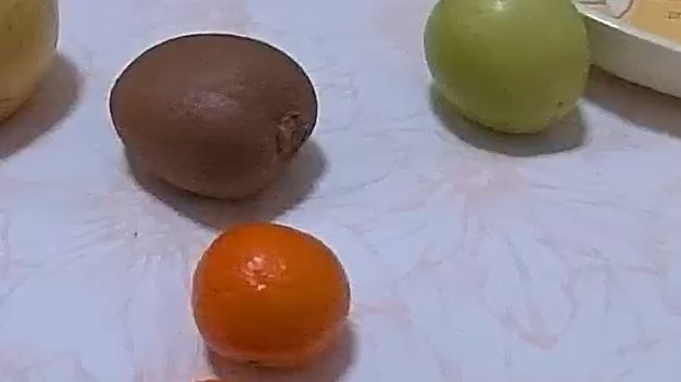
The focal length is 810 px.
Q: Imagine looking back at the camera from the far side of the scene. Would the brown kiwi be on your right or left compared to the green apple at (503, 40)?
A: Right.
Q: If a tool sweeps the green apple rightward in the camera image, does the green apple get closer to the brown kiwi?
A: No.
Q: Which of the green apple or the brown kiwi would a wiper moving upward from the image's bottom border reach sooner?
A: The brown kiwi.
